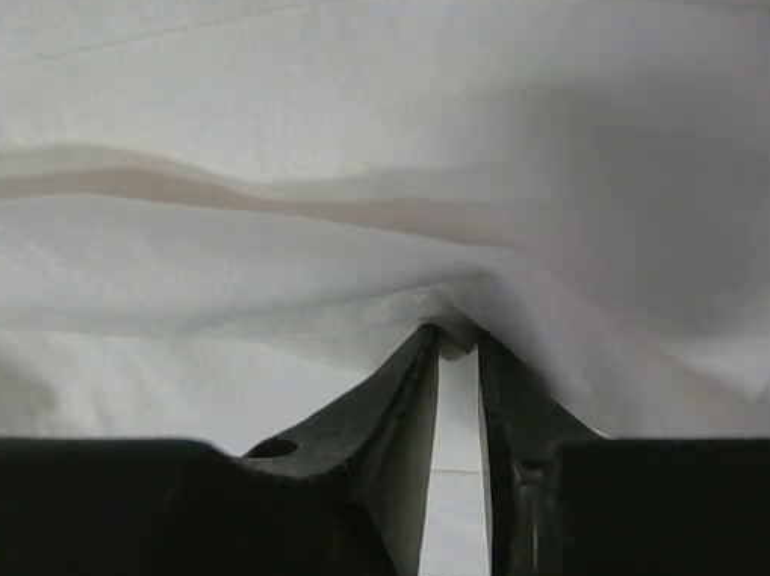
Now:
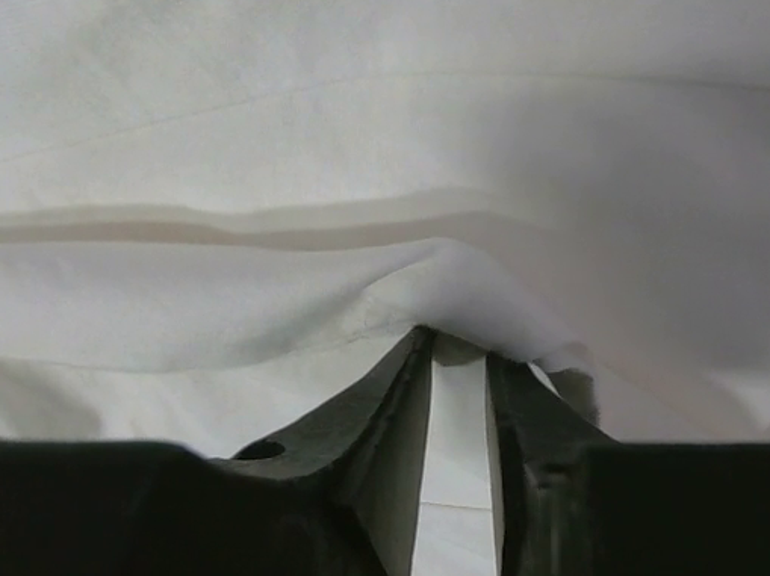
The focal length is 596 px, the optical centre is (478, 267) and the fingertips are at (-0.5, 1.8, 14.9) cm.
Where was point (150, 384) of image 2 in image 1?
[118, 351]
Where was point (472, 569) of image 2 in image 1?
[462, 534]
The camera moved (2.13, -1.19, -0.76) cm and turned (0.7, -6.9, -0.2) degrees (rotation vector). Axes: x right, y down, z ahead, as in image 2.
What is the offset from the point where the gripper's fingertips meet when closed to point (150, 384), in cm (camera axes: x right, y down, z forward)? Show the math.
Same point in image 1: (118, 351)
Lens distortion: small
Without the rotation = (118, 351) rotated by (-0.7, 6.9, 0.2) degrees = (209, 352)
Disparity in x = 209 − 150 = 59 px
Pixels from centre = 209 − 478 = -269 px
Depth = (focal length × move right − pixels from centre × move ahead) / disparity = (596 × 2.13 − (-269) × (-0.76)) / 59 = (1269.48 − 204.44) / 59 = 1065.04 / 59 = 18.1 cm
Right of the camera = (x − centre x) × depth / focal length = (150 − 478) × 18.1 / 596 = -10.0 cm
Down from the camera = (y − centre y) × depth / focal length = (384 − 267) × 18.1 / 596 = 3.6 cm
From the fingertips = (right, down, depth) − fingertips = (-10.0, 3.6, 18.1) − (-0.5, 1.8, 14.9) = (-9.5, 1.8, 3.2) cm
Is that point where the fingertips would close? no
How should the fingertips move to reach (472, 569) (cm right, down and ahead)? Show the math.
Same point in image 1: (462, 534)
Lens distortion: small
Without the rotation = (462, 534) rotated by (-0.7, 6.9, 0.2) degrees = (533, 544)
Disparity in x = 533 − 472 = 61 px
Pixels from centre = 533 − 478 = 55 px
Depth = (focal length × move right − pixels from centre × move ahead) / disparity = (596 × 2.13 − 55 × (-0.76)) / 61 = (1269.48 − (-41.8)) / 61 = 1311.28 / 61 = 21.5 cm
Right of the camera = (x − centre x) × depth / focal length = (472 − 478) × 21.5 / 596 = -0.2 cm
Down from the camera = (y − centre y) × depth / focal length = (569 − 267) × 21.5 / 596 = 10.9 cm
From the fingertips = (right, down, depth) − fingertips = (-0.2, 10.9, 21.5) − (-0.5, 1.8, 14.9) = (0.3, 9.1, 6.6) cm
Is that point where the fingertips would close? no
